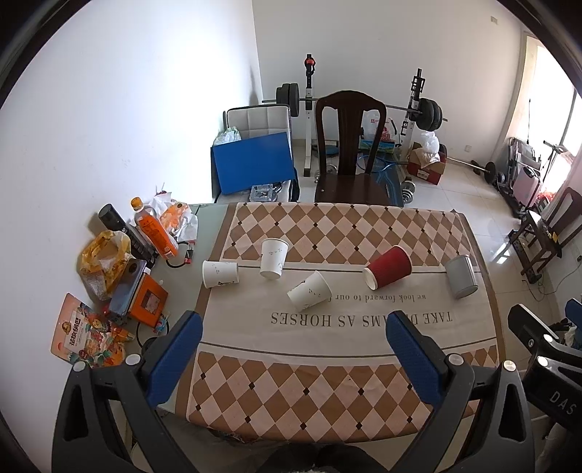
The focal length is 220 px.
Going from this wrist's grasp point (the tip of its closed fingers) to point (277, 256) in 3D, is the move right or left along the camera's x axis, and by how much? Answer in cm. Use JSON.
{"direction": "left", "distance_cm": 3.8}

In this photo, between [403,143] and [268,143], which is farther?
[403,143]

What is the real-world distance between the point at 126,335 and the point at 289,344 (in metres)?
0.450

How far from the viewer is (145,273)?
475mm

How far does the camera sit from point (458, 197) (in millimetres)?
1792

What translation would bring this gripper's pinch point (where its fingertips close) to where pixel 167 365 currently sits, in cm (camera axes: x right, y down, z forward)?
(-5.2, 1.5, -5.7)

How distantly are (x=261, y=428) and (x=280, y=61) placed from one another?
8.324ft

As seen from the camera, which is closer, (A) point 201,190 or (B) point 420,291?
(B) point 420,291

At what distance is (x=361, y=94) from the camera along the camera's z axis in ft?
3.300

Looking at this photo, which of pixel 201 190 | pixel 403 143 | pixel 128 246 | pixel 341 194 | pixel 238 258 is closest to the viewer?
pixel 128 246

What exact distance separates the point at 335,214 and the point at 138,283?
617 millimetres

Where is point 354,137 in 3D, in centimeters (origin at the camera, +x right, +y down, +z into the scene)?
(36.5, -64.5, 117.8)

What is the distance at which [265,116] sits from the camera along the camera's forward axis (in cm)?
119.4

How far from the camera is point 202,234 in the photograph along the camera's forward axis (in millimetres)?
695

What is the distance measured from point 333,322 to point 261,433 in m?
0.318

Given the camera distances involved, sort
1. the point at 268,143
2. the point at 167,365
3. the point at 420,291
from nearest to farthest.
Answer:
the point at 167,365
the point at 420,291
the point at 268,143

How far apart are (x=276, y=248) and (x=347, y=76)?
2.063 meters

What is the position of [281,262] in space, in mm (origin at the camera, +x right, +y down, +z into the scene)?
(-27, 42, 569)

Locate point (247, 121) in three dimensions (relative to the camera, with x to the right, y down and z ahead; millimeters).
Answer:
(-279, -781, 1224)

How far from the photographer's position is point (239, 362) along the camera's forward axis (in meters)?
0.459

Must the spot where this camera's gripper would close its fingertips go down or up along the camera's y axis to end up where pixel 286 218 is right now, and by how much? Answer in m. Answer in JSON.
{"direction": "up", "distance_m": 0.124}

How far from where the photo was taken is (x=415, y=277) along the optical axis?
559 millimetres

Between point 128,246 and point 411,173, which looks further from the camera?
point 411,173

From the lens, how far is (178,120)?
75.0 cm

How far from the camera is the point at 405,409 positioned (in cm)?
35.7

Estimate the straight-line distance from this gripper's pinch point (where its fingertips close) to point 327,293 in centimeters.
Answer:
38.7

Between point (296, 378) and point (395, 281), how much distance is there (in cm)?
35.7
